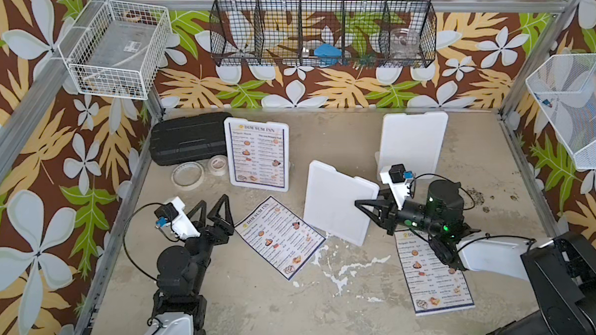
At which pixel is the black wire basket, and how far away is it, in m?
(275, 25), 1.011 m
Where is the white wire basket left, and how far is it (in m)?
(114, 47), 0.864 m
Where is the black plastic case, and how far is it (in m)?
(175, 140), 1.068 m
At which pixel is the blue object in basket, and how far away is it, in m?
(327, 54), 0.958 m
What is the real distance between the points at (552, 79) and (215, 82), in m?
1.012
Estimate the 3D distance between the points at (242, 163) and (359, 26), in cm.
49.0
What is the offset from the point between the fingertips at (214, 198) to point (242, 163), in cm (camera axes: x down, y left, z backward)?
-7.2, -3.1, -16.8
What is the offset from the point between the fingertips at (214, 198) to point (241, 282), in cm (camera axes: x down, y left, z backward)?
21.0, -5.0, -5.8
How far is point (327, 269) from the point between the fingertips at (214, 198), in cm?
32.5
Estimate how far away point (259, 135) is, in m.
0.930
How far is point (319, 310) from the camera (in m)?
0.836
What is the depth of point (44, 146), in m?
0.740
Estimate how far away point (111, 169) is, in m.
1.000
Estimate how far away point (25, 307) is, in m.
0.682
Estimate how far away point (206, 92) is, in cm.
121.5
